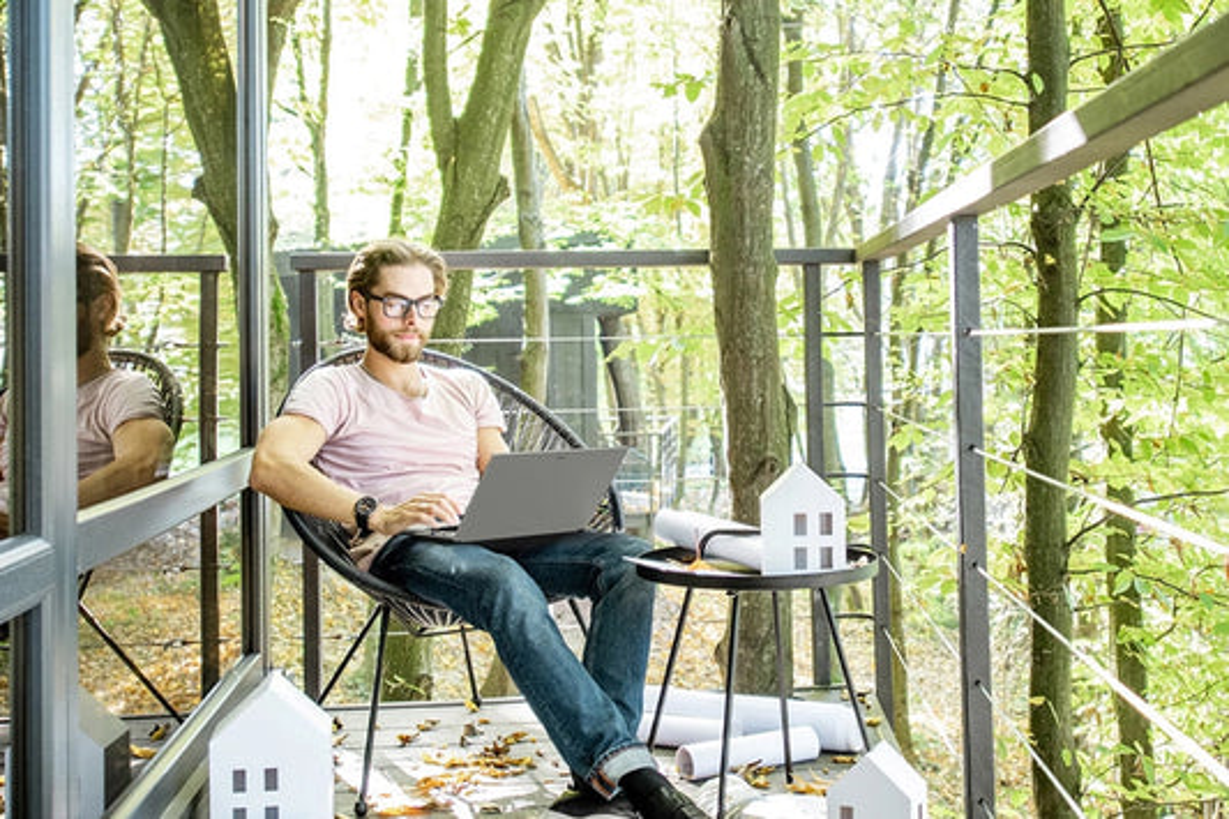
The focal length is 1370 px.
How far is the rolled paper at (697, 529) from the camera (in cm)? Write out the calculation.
Edge pixels: (653, 523), (762, 551)
Real size ≈ 21.3 cm
Apparent size = √((762 − 653)² + (551 − 523)²) = 113 px
Distance from the camera = focal length × real size / apparent size = 1370 × 21.3 / 113 = 258.2 cm
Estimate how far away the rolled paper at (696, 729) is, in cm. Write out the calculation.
Edge pixels: (639, 729), (742, 734)
Real size ≈ 22.7 cm
Apparent size = √((742 − 639)² + (734 − 729)²) = 103 px
Distance from the camera = focal length × real size / apparent size = 1370 × 22.7 / 103 = 301.9 cm
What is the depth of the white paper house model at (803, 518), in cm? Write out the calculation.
Edge pixels: (800, 462), (800, 573)
Real size ≈ 19.6 cm
Apparent size = 573 − 462 = 111 px
Distance from the camera = focal length × real size / apparent size = 1370 × 19.6 / 111 = 241.9 cm
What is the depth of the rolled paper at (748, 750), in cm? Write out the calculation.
Edge pixels: (675, 766), (819, 740)
Real size ≈ 30.2 cm
Apparent size = √((819 − 675)² + (766 − 740)²) = 146 px
Distance from the camera = focal length × real size / apparent size = 1370 × 30.2 / 146 = 283.4 cm
